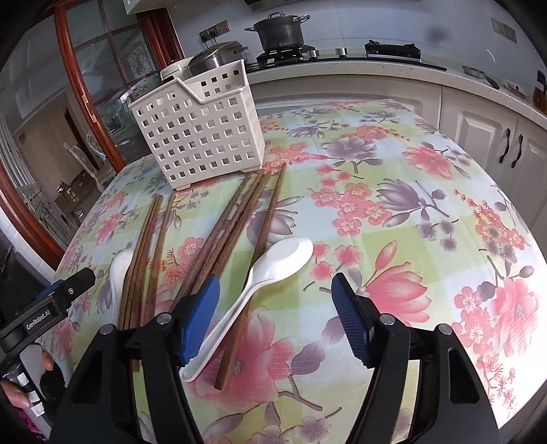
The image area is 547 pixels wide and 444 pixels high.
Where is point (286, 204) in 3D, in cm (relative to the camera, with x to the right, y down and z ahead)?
(1.2, -2.3, 21.9)

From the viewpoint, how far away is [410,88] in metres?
0.407

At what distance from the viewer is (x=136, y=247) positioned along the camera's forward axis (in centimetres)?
22.5

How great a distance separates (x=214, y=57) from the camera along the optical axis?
2.571ft

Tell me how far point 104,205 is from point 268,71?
2.025ft

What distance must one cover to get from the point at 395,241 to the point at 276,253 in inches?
3.97

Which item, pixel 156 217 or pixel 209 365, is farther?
pixel 156 217

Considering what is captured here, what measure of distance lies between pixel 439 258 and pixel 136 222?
0.377 meters

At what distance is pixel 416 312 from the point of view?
0.375 ft

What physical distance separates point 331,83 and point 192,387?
72.2 cm

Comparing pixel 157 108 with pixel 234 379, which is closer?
pixel 234 379

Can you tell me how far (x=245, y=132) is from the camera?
230 mm

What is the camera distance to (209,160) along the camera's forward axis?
25.5 centimetres

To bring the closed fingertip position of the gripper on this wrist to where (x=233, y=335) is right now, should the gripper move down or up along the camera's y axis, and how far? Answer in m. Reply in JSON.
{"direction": "down", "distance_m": 0.042}

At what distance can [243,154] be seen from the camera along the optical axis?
252 millimetres

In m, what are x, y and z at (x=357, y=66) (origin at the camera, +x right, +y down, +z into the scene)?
(0.226, -0.438, 0.423)

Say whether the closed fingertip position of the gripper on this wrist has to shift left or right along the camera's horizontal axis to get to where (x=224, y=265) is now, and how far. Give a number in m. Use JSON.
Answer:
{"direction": "left", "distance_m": 0.045}

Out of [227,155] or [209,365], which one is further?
[227,155]

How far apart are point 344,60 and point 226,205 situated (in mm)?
577

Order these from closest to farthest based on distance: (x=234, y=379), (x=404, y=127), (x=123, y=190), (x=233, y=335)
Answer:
(x=234, y=379) → (x=233, y=335) → (x=404, y=127) → (x=123, y=190)

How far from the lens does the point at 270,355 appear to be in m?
0.123

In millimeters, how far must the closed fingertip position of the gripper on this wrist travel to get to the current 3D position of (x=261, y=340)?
45

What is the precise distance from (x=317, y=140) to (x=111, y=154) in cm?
136.9

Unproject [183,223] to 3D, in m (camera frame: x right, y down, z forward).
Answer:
(-0.111, -0.003, 0.239)

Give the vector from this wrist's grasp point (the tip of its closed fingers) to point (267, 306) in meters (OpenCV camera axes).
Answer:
(-0.006, 0.023, 0.019)

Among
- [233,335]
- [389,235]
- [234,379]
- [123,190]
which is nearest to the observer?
[234,379]

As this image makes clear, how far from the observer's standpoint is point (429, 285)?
0.123 metres
